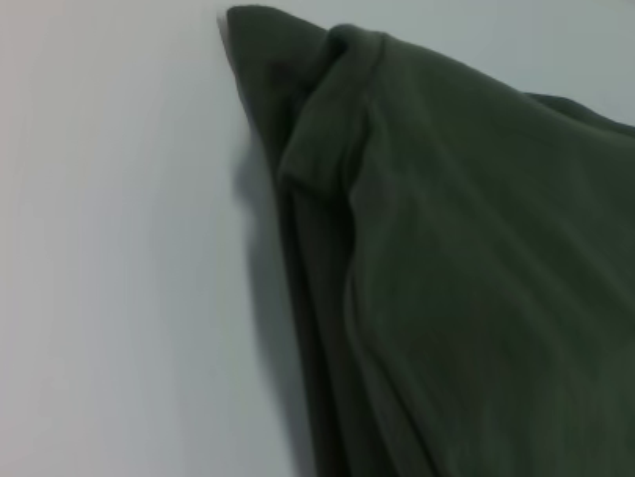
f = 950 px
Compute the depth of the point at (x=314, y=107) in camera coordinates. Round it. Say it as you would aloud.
Twenty-six centimetres.

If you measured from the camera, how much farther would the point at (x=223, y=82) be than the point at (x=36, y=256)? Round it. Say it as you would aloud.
Six centimetres.

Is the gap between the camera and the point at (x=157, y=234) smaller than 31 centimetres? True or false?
True.

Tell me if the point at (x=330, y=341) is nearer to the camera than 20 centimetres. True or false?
False.

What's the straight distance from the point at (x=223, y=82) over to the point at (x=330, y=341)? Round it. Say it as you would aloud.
Nine centimetres.

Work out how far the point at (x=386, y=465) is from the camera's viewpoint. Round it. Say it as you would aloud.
Twenty-three centimetres.

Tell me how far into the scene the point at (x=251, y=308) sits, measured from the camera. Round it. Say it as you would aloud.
Twenty-four centimetres.

